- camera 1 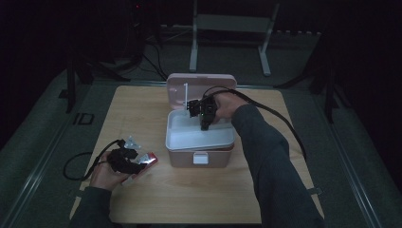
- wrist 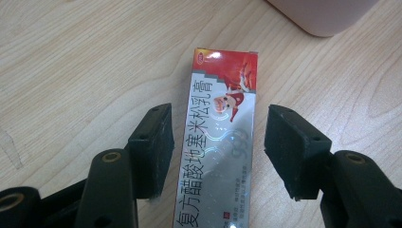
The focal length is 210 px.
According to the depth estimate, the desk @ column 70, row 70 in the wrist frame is 154 mm from the camera.
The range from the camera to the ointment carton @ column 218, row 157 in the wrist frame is 112 mm.
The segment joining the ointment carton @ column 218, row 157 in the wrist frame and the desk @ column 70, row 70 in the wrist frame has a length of 129 mm.
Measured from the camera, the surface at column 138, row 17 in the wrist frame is 162 mm away.
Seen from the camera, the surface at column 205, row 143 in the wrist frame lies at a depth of 114 mm.
